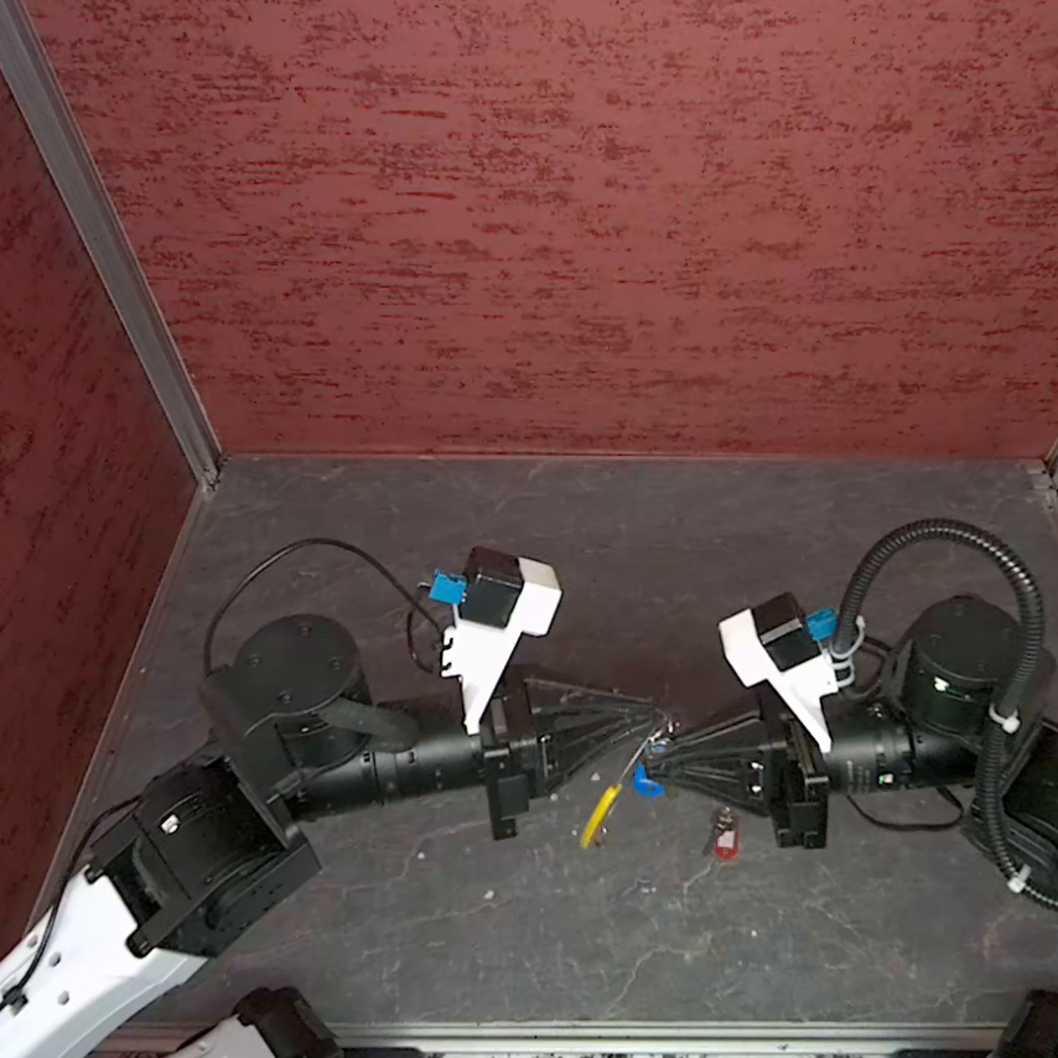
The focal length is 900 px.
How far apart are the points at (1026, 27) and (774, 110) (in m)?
0.236
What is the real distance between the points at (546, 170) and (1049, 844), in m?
0.780
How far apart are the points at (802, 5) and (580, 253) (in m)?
0.328
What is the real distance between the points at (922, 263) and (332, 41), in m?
0.666
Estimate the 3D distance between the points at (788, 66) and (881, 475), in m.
0.559
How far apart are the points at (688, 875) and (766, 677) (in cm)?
45.8
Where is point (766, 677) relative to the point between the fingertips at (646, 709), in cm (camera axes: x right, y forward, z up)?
6.5, -2.7, 2.3
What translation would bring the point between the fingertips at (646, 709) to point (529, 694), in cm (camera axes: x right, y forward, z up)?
-6.5, -3.7, 1.5
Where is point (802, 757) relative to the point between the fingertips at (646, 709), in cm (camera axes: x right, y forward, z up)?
9.0, -0.7, -2.7
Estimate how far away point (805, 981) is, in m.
0.823
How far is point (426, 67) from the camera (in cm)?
86.3
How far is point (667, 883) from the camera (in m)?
0.876
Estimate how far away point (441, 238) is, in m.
1.007
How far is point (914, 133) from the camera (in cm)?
91.3
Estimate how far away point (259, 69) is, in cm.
86.7
